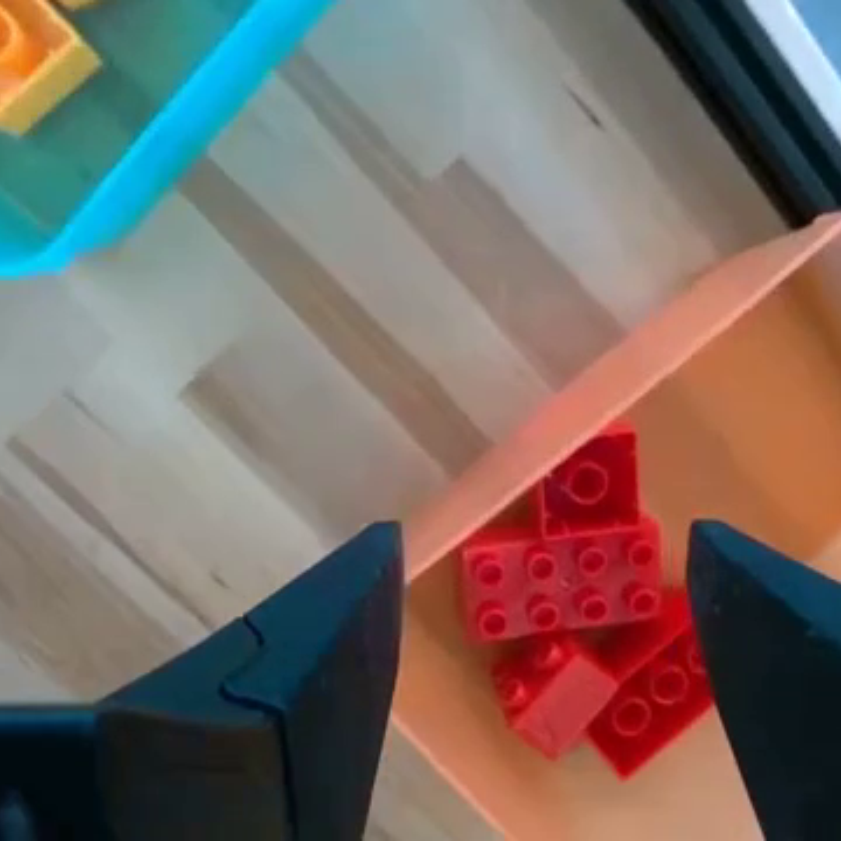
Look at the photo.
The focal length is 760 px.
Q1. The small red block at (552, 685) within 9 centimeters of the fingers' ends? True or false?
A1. false

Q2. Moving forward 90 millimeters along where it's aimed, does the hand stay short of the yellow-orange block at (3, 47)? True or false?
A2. true

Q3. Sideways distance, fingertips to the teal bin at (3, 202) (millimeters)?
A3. left by 147 millimeters

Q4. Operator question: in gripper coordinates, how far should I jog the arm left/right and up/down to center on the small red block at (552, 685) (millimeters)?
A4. right by 11 millimeters; down by 101 millimeters

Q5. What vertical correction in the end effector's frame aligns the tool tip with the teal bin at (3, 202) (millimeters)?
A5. up by 40 millimeters

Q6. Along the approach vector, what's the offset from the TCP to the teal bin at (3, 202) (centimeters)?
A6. 12.6 centimeters

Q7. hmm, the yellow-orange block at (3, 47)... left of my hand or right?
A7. left

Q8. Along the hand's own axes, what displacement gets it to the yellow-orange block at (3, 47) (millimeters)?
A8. left by 131 millimeters; up by 78 millimeters; forward by 114 millimeters

